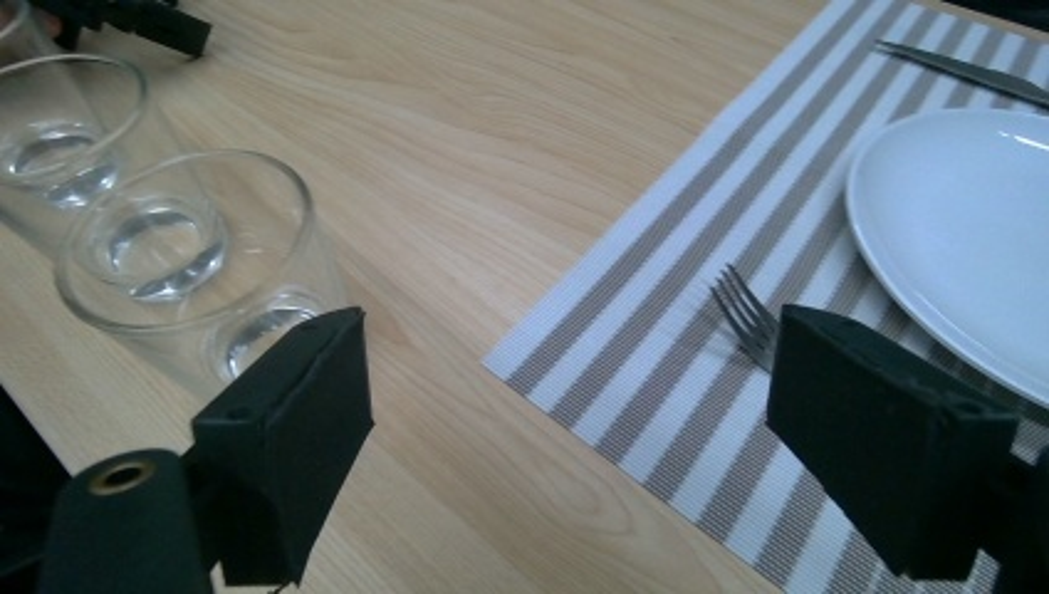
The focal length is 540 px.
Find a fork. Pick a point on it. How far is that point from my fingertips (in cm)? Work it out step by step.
Where the fingertips would meet: at (566, 328), depth ≈ 11.2 cm
Fork: at (753, 320), depth ≈ 23.7 cm
Ahead = object depth - fingertip depth = 23.7 - 11.2 = 12.5 cm
Right of the fingertips ≈ 9.3 cm
Down from the fingertips ≈ 0.4 cm
Straight-line distance = sqrt(ahead^2 + right^2 + down^2) = sqrt(12.5^2 + 9.3^2 + 0.4^2) = 15.6 cm
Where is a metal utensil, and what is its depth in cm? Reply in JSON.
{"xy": [1000, 80], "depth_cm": 34.8}
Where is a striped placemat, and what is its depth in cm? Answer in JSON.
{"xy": [622, 357], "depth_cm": 23.5}
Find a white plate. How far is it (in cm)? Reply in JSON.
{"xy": [948, 176], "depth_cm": 29.6}
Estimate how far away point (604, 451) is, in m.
0.211
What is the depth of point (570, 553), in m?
0.191
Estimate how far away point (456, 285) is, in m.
0.256
